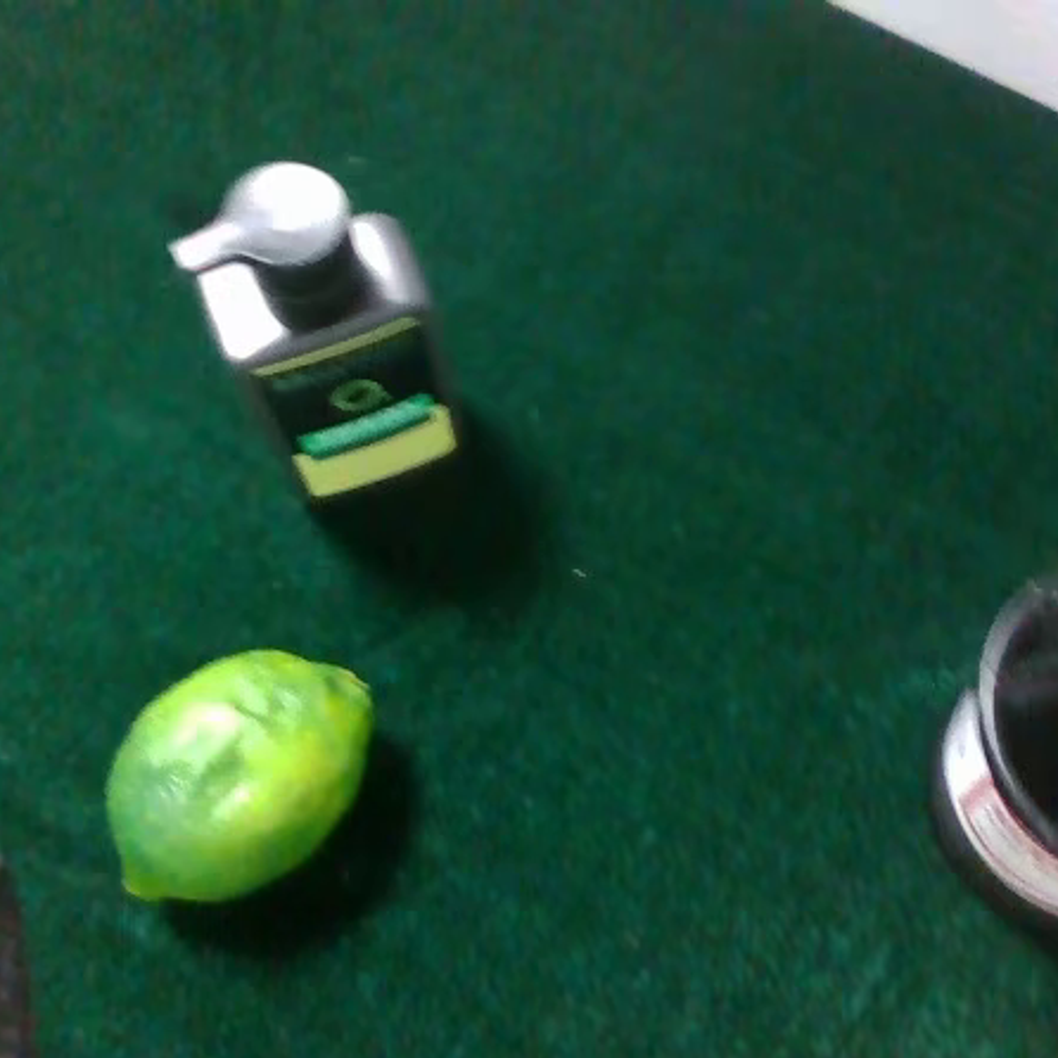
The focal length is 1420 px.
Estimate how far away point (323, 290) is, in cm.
39.7
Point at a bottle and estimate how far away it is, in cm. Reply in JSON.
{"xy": [314, 290], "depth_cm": 39.4}
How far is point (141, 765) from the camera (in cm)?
41.4
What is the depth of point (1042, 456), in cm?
49.8
